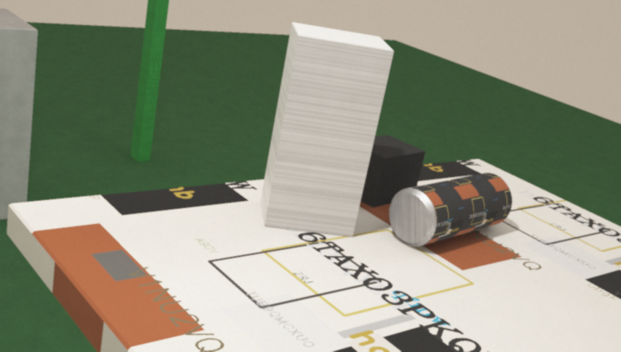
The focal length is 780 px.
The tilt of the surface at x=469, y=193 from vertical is 54 degrees.
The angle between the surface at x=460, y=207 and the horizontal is 60 degrees.
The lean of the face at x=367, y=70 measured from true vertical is 0 degrees.
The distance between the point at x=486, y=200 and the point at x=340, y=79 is 19.7 centimetres.
